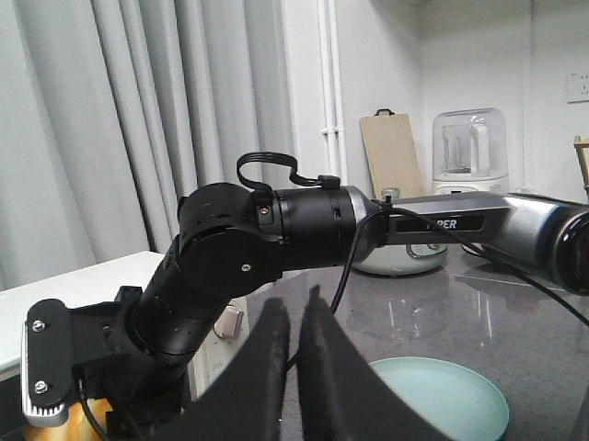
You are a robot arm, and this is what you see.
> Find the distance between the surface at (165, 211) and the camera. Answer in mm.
846 millimetres.
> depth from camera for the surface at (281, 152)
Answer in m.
Maybe 1.090 metres.
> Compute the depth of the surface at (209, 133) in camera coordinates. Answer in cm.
Roughly 92.8 centimetres from the viewpoint.
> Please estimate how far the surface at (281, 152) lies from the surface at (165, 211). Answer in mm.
I get 349 millimetres.
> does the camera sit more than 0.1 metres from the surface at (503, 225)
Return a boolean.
true
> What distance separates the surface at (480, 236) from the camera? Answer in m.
It's 0.319 metres away.
